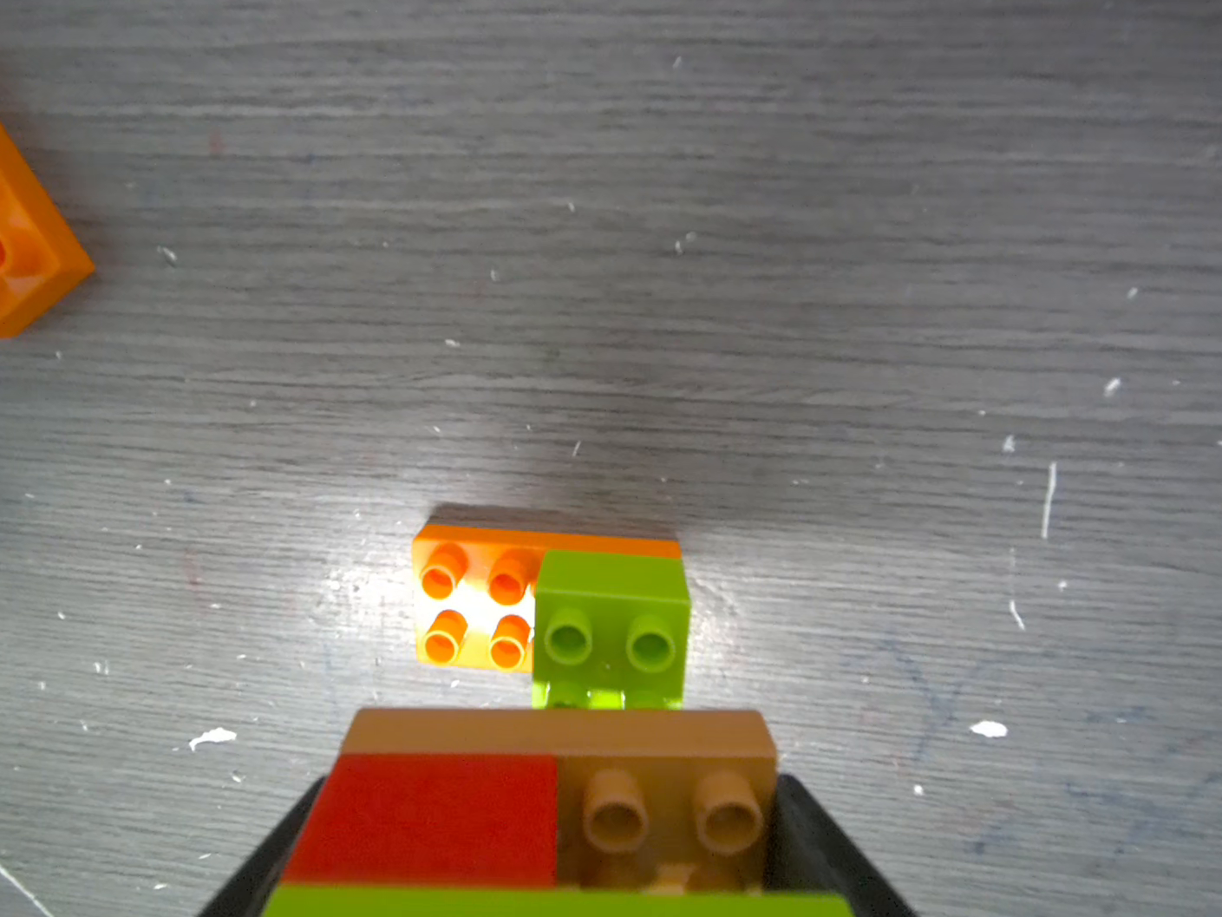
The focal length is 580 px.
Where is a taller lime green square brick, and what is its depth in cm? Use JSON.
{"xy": [611, 612], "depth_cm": 11.4}
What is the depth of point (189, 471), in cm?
14.9
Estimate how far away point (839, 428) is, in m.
0.13
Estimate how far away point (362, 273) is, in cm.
13.1
